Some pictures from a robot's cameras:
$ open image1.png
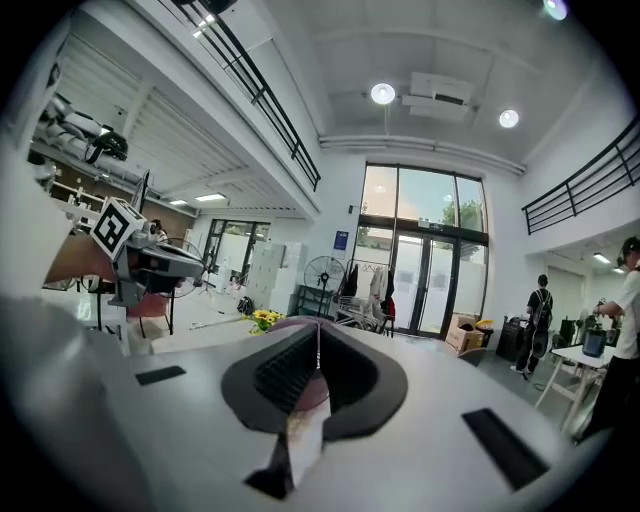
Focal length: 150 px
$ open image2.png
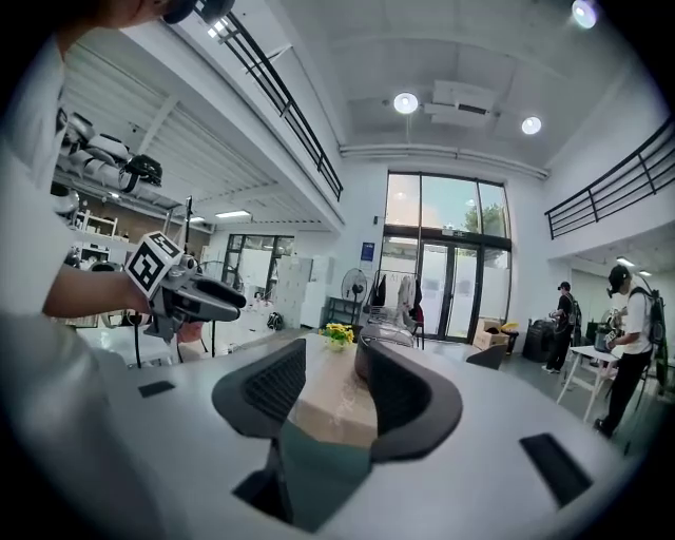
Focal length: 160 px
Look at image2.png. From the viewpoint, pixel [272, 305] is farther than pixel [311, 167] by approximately 1.84 meters.
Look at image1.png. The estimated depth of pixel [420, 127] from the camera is 3.11 meters.
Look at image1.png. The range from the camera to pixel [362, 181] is 3.75 meters.
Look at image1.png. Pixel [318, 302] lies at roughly 3.35 meters from the camera.
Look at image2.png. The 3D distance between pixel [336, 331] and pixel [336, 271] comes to 3.05 meters.
